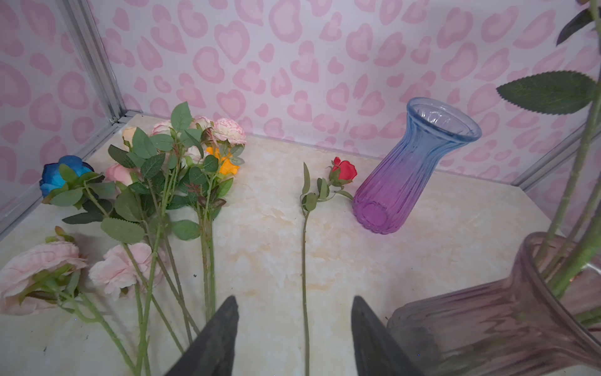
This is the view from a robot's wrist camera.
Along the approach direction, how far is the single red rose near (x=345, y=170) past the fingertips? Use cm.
36.5

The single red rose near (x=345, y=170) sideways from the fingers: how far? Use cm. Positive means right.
11.9

